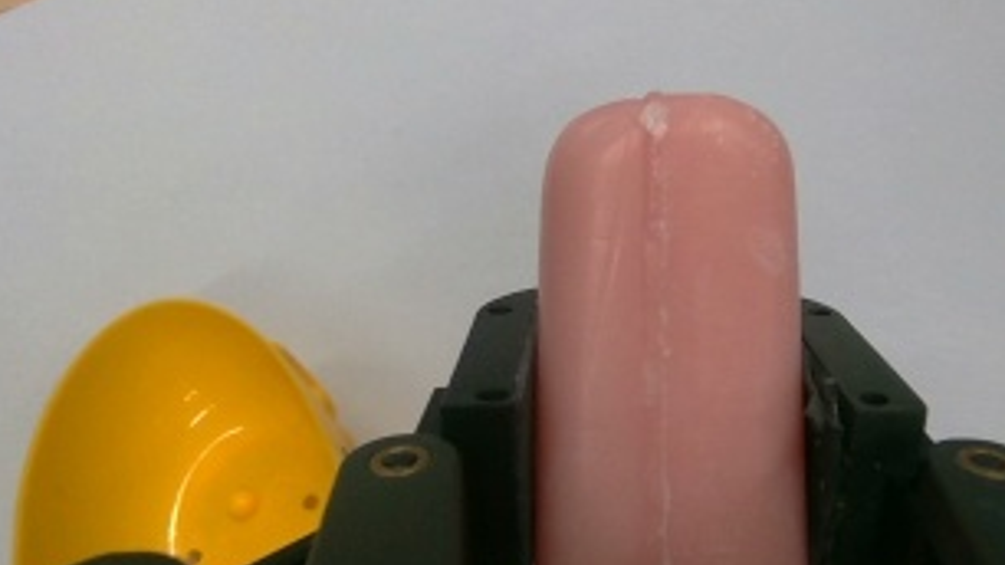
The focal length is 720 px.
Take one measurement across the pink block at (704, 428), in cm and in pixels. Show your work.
Physical size ≈ 2.7 cm
Opposite edges: (540, 428), (799, 428)
Apparent size = 799 - 540 = 259 px
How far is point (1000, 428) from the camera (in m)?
0.217
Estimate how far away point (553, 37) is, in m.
0.269
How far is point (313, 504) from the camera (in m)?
0.185
